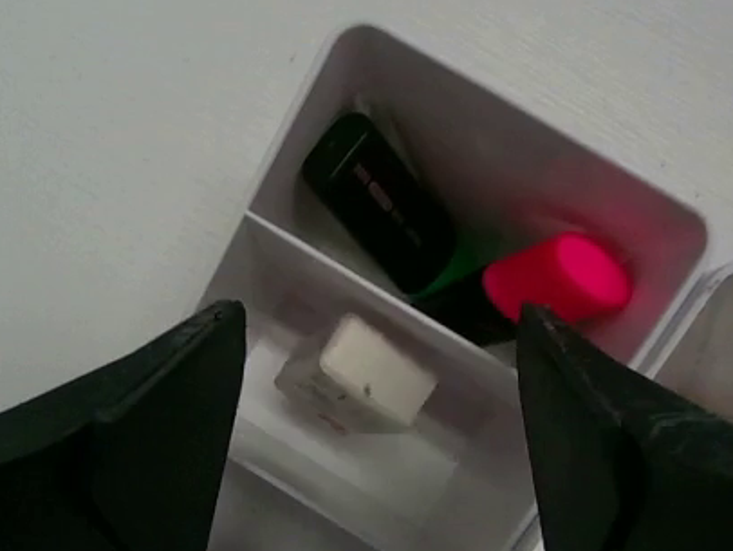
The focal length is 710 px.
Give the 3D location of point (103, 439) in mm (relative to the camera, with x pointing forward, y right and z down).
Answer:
(86, -31, 19)

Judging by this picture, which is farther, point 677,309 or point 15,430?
point 677,309

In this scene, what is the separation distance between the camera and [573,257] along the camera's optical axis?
174 mm

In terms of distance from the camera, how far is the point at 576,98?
297 millimetres

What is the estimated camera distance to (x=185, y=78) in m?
0.293

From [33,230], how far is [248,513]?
136 millimetres

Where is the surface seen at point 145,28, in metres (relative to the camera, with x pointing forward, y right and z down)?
(0.296, -0.093, -0.104)

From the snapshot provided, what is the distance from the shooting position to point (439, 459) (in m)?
0.265

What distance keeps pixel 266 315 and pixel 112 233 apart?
0.232 ft

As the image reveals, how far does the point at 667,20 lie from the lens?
0.305 m

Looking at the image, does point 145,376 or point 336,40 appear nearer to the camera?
point 145,376

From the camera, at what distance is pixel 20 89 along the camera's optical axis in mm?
290

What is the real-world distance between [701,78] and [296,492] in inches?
9.78

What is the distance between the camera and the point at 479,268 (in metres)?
0.213

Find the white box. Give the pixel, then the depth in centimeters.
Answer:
(490, 150), 17.5 centimeters

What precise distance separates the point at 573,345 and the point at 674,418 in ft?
0.100

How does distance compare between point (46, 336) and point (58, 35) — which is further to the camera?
point (58, 35)

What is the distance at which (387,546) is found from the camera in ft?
0.601
